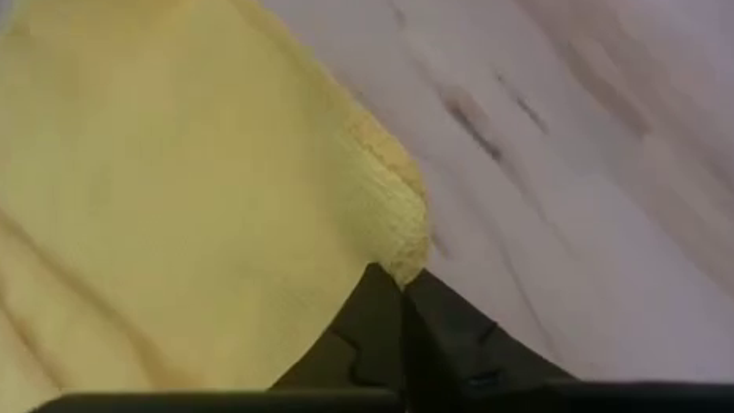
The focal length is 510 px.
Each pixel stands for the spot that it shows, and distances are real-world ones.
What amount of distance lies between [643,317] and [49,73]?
232 millimetres

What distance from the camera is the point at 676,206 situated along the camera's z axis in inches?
7.08

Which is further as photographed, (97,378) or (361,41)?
(361,41)

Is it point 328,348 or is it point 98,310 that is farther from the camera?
point 98,310

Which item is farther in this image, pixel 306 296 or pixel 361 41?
pixel 361 41

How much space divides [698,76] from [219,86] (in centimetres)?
17.5

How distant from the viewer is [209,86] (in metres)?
0.187

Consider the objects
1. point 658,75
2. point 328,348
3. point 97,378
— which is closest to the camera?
point 328,348

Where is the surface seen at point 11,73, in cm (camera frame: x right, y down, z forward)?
(-14.1, -5.3, 19.5)

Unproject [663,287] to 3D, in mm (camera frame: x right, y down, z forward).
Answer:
(97, 26, 173)

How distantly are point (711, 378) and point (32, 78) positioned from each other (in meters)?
0.262

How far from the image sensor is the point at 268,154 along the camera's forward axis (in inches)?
7.08

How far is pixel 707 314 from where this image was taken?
171 millimetres

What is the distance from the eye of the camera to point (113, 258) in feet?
0.588

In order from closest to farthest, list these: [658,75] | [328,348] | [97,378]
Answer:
[328,348]
[97,378]
[658,75]

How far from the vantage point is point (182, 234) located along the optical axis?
0.586ft

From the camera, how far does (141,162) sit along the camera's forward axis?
0.184m

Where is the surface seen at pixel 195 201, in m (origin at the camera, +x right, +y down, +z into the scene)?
(-0.061, -0.002, 0.180)

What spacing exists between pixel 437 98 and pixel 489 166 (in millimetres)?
32

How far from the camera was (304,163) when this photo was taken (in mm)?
177

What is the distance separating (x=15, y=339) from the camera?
0.173m

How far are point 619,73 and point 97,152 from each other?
0.196m

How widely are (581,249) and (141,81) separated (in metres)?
0.170
